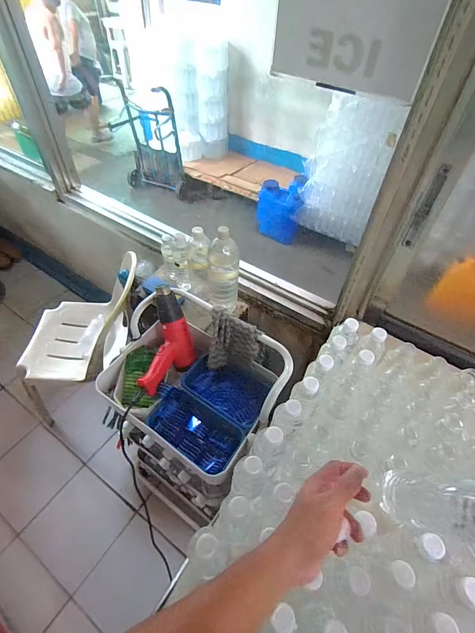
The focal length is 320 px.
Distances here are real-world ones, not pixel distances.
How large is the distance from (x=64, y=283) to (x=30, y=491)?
3.491 feet

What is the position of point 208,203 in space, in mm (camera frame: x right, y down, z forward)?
(-245, -947, 2706)

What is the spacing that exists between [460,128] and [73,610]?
158.3 centimetres

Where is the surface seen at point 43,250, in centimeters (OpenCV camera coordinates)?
(-103.7, -35.3, 173.0)

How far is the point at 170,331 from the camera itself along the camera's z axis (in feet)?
2.710

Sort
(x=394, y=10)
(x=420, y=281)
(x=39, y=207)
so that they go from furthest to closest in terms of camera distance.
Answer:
1. (x=420, y=281)
2. (x=39, y=207)
3. (x=394, y=10)

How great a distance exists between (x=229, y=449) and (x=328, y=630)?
43.1 cm

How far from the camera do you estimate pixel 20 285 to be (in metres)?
1.794

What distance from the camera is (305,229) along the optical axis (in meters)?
2.319

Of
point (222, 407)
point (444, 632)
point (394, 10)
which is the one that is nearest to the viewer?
point (444, 632)

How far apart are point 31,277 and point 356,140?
1983mm

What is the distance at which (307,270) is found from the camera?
8.277ft

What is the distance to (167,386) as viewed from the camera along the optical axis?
31.97 inches

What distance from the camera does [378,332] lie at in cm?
62.9

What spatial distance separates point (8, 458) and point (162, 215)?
1.784 metres

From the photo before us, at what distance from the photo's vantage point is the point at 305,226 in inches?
90.66

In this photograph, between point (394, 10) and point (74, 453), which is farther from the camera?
point (74, 453)

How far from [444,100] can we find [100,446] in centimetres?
150.9

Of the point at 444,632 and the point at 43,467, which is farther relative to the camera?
the point at 43,467

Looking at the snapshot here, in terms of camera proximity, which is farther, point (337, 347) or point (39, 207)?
point (39, 207)

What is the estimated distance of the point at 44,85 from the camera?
1105 millimetres

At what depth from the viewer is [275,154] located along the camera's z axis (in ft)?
8.583

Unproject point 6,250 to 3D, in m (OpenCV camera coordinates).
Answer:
(-1.250, -0.355, 1.753)
